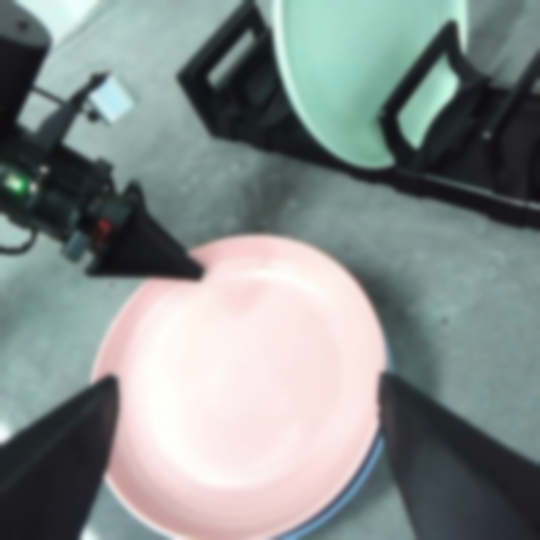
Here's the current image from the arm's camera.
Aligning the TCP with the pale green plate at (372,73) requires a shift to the right.
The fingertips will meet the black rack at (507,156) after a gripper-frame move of 7 in right, 1 in up and 10 in forward.
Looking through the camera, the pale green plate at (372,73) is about 16 in away.
